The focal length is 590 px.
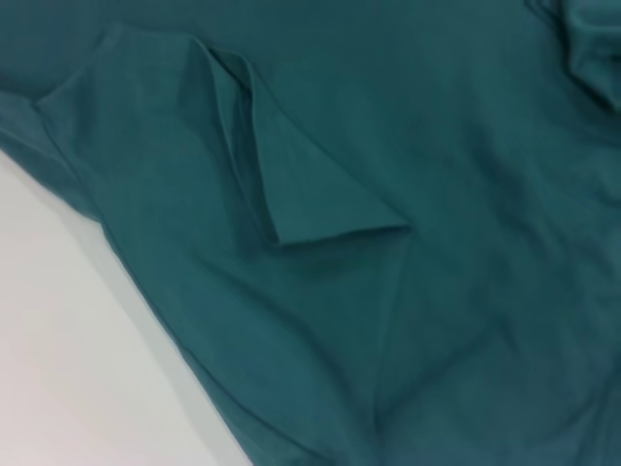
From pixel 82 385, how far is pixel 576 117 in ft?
0.945

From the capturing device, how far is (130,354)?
0.891 ft

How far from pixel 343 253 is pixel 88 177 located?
0.131 meters

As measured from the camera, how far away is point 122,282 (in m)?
0.284

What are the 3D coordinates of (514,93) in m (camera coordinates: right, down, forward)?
(0.117, -0.080, 0.332)

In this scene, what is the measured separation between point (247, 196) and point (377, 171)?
0.069 meters

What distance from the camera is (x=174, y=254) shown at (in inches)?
11.06

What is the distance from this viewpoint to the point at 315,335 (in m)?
0.276

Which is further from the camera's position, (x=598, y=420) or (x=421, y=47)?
(x=421, y=47)

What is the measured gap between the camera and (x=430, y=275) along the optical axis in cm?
29.1

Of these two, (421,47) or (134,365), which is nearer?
(134,365)

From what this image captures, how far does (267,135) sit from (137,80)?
0.077 meters

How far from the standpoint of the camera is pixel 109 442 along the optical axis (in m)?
0.258

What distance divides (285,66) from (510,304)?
17.4 centimetres

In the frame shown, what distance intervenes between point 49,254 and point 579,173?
0.898 ft

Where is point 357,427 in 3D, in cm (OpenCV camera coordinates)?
(2.4, 8.4, 26.1)

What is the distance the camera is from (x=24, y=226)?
0.291 meters

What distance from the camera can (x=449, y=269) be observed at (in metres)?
0.292

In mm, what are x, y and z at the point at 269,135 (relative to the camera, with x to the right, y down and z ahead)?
(-18, -54, 313)

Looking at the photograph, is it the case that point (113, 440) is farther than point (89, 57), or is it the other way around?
point (89, 57)

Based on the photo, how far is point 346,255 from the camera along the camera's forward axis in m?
0.292
